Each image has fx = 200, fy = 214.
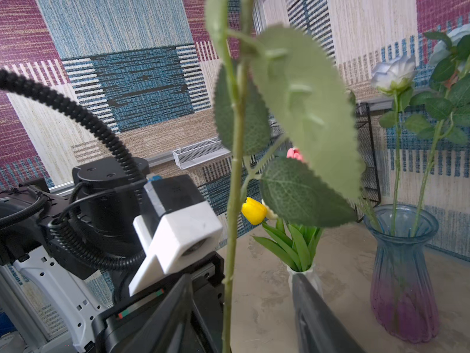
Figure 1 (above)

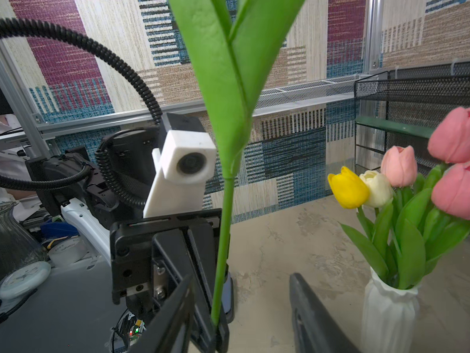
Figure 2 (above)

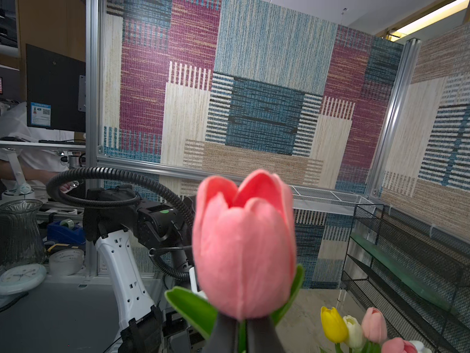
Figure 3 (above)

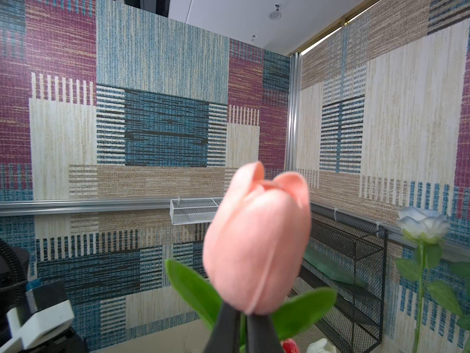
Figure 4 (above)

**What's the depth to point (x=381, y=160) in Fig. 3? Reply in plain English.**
Point (x=381, y=160) in Fig. 3 appears at a camera distance of 76.3 centimetres.

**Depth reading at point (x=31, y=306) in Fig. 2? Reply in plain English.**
The picture puts point (x=31, y=306) in Fig. 2 at a depth of 55.5 centimetres.

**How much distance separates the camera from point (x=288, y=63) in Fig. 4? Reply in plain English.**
In camera coordinates, point (x=288, y=63) in Fig. 4 has a depth of 81.1 centimetres.

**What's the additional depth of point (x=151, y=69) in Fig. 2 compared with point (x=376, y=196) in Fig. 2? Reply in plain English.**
How much farther point (x=151, y=69) in Fig. 2 is than point (x=376, y=196) in Fig. 2 from the camera: 34.2 centimetres.

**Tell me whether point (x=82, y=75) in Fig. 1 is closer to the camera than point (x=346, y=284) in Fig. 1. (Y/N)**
N.

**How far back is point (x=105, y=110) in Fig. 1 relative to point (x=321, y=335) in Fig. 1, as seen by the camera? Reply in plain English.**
The depth offset of point (x=105, y=110) in Fig. 1 relative to point (x=321, y=335) in Fig. 1 is 57.2 centimetres.

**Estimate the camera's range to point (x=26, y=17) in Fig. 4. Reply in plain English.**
The range from the camera to point (x=26, y=17) in Fig. 4 is 50.6 centimetres.

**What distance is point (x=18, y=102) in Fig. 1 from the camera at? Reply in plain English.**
From the look of it, point (x=18, y=102) in Fig. 1 is 55.3 centimetres from the camera.

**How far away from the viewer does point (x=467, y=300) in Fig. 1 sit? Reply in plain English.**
The z-distance from the camera to point (x=467, y=300) in Fig. 1 is 38.8 centimetres.

